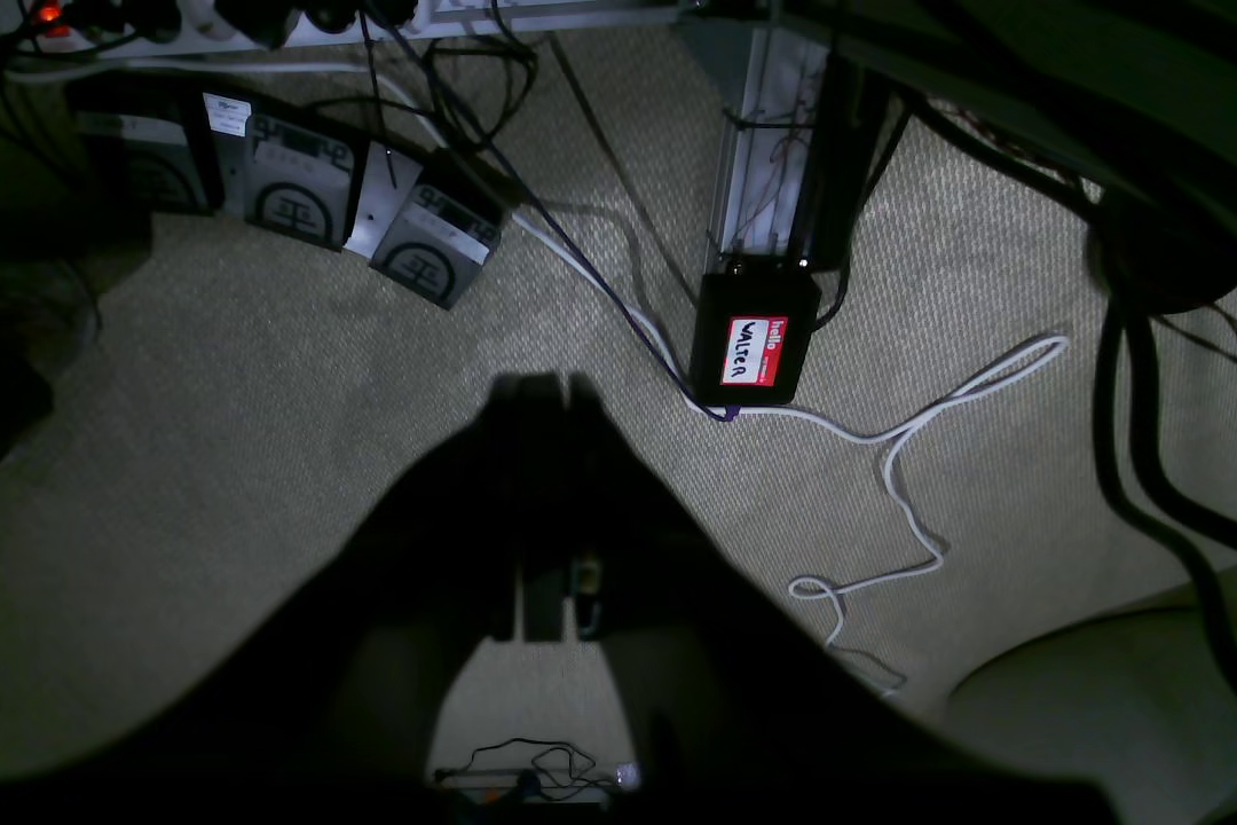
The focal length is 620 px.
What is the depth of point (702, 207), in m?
0.481
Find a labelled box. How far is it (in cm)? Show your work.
Location: (751, 345)
Opposite edges: (745, 406), (764, 259)
Size in the image = √((764 - 745)² + (406 - 259)²) = 148 px
Actual size ≈ 12.1 cm
Distance = focal length × actual size / size in the image = 620 × 12.1 / 148 = 50.7 cm
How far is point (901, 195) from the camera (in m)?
0.466
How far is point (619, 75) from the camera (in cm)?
43.1
